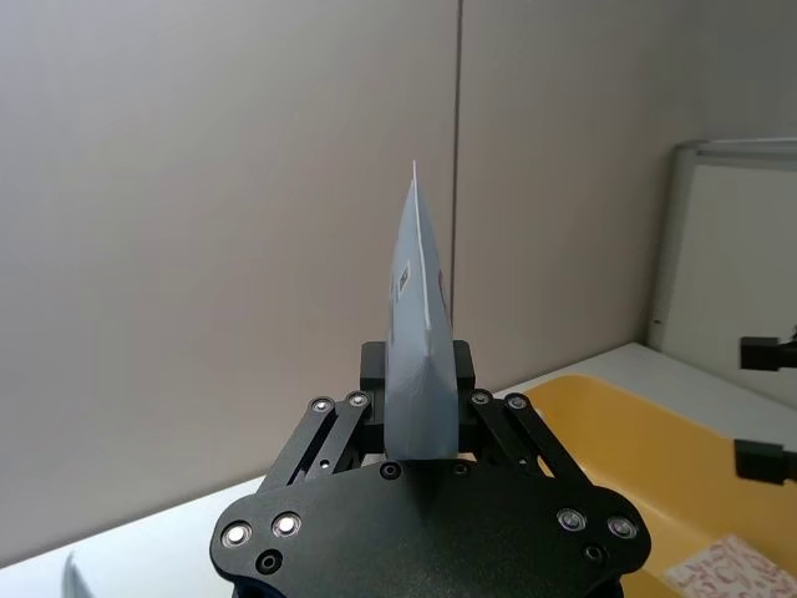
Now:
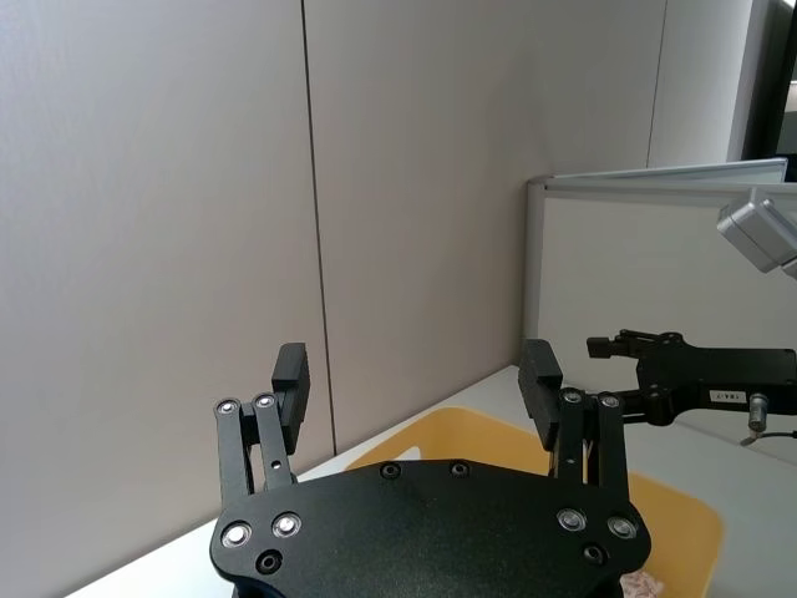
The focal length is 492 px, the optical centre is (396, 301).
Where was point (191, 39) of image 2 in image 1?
out of view
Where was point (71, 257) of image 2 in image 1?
[241, 201]
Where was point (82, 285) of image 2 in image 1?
[248, 228]
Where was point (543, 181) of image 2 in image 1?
[696, 146]
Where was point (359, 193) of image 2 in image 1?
[499, 152]
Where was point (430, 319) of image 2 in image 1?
[555, 287]
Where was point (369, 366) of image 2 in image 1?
[490, 329]
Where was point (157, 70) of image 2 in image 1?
[325, 25]
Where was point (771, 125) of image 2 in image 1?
out of view
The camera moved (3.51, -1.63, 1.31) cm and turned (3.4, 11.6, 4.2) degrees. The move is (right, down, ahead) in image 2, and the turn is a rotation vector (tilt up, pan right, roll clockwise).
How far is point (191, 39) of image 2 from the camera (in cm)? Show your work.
Same point in image 1: out of view, so can't triangulate
Depth by eye ≈ 42.5 cm
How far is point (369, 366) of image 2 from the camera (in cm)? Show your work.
Same point in image 1: (490, 329)
Lens distortion: small
With the camera's turn undone = (490, 329) rotated by (-3.4, -11.6, -4.2) degrees = (392, 354)
Parallax in x = 392 - 369 = 23 px
Pixels from centre = 392 - 396 = -4 px
Depth = (focal length · move right - pixels from centre · move ahead) / parallax = (492 · 3.51 - (-4) · 1.31) / 23 = (1726.92 - (-5.24)) / 23 = 1732.16 / 23 = 75.3 cm
